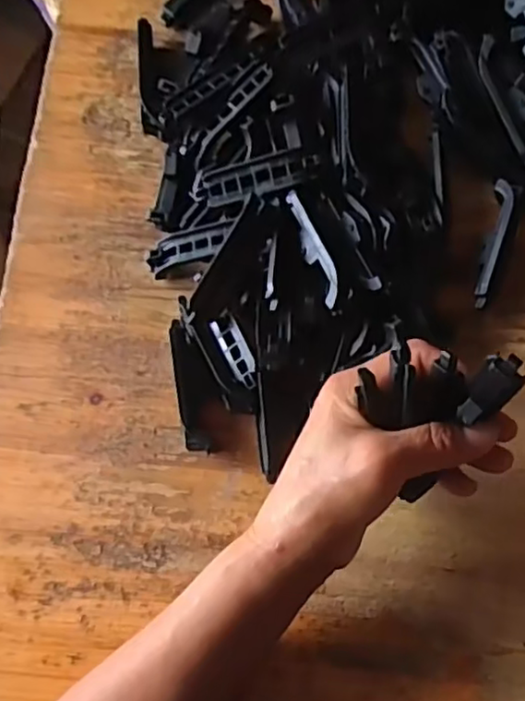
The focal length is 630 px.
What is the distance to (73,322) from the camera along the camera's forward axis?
398 mm

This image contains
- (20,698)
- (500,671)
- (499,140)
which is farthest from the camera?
(499,140)

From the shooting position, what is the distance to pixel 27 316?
0.403m

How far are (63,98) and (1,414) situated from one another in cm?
19.6

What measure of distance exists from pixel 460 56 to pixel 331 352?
0.178 m

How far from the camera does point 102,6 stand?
46.9cm

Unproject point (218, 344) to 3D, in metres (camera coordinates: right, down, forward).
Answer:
(-0.022, 0.000, 0.364)

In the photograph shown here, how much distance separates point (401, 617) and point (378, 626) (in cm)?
1.3

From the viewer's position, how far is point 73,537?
0.353 meters

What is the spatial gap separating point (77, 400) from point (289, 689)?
0.659 ft

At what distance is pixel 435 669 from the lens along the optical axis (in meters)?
0.294

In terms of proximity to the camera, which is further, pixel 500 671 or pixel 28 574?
pixel 28 574

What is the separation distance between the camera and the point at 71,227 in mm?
418

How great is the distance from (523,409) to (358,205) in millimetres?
143

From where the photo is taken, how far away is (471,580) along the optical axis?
0.309 metres

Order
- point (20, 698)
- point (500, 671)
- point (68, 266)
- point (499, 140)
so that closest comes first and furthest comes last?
1. point (500, 671)
2. point (20, 698)
3. point (499, 140)
4. point (68, 266)

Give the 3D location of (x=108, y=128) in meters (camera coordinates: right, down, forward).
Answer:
(-0.087, -0.126, 0.439)

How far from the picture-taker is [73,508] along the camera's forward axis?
1.184 ft

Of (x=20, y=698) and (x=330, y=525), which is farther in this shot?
(x=20, y=698)

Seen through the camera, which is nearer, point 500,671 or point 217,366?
point 500,671

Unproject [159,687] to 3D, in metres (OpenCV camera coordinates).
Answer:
(-0.046, 0.147, 0.262)

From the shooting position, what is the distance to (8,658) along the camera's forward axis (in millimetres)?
336

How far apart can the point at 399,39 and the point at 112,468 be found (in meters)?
0.302
